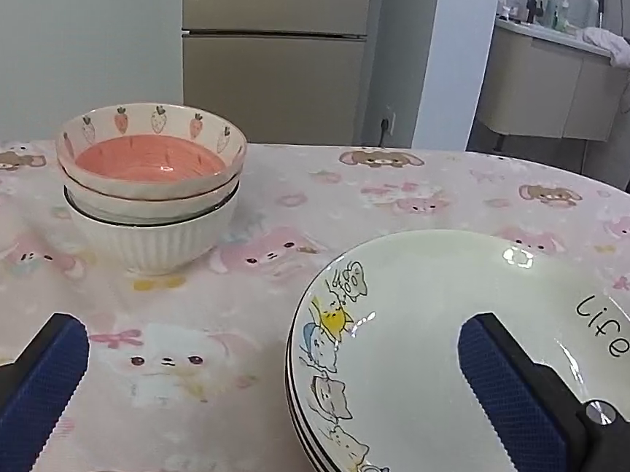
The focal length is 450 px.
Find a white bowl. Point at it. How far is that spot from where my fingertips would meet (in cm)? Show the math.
Where the fingertips would meet: at (272, 304), depth: about 13.1 cm
White bowl: at (146, 249), depth: about 25.7 cm
Forward = object depth - fingertip depth = 25.7 - 13.1 = 12.6 cm
Right of the fingertips: about -7.5 cm
Down from the fingertips: about 0.2 cm
Total distance = sqrt(forward^2 + right^2 + down^2) = sqrt(12.6^2 + (-7.5)^2 + 0.2^2) = 14.7 cm
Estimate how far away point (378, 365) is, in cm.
23.0
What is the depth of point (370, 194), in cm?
41.5
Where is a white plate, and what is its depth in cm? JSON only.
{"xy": [389, 407], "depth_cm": 20.6}
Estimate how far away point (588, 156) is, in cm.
193.9
